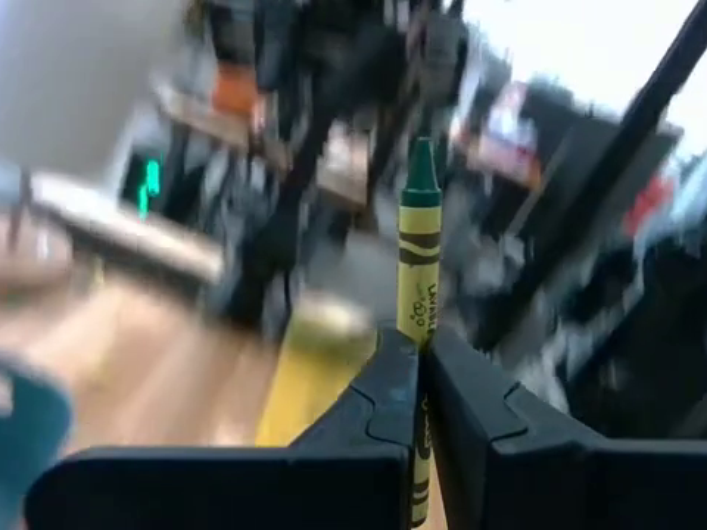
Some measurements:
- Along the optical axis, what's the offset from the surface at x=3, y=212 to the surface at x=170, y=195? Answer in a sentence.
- How much farther the surface at x=170, y=195 is than the surface at x=3, y=212 from the camera: 1.401 m.
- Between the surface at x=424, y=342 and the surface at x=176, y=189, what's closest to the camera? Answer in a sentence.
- Measured from the camera, the closer of the surface at x=424, y=342 and the surface at x=176, y=189 is the surface at x=424, y=342.
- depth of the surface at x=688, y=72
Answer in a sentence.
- From the viewpoint of this photo, the surface at x=688, y=72 is 0.556 m away.
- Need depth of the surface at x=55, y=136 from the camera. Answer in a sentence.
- The estimated depth of the surface at x=55, y=136 from the camera is 0.501 m.
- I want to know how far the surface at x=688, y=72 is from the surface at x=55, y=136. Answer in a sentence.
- From the surface at x=688, y=72 to the surface at x=55, y=136 it is 0.721 m.
